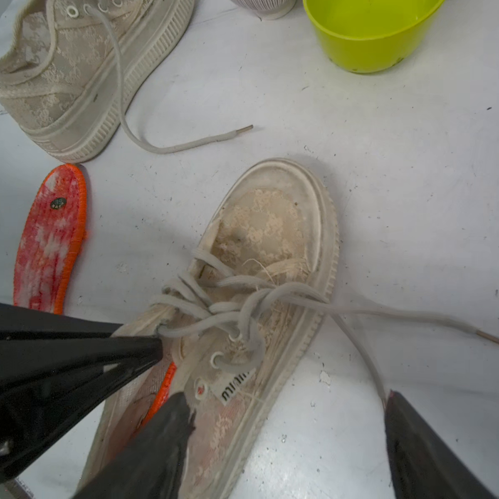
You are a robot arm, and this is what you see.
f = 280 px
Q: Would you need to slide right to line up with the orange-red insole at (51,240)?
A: Nope
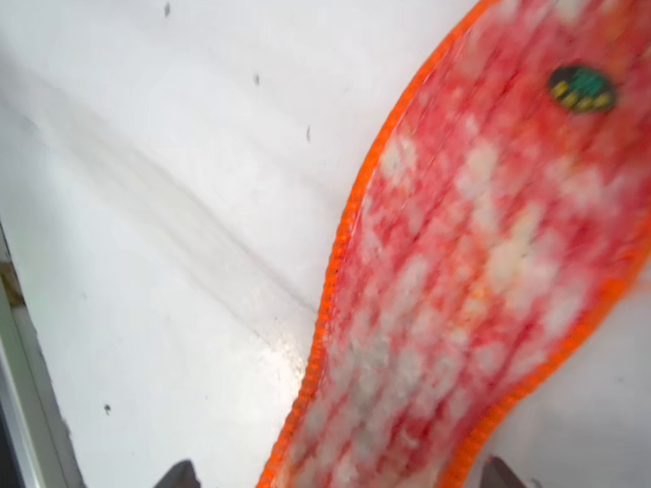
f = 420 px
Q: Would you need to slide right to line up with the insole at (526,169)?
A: Yep
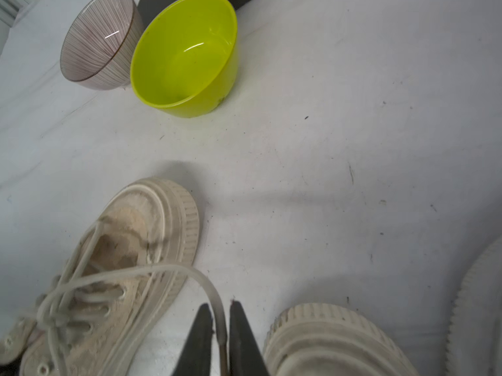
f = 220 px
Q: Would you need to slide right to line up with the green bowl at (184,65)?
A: Nope
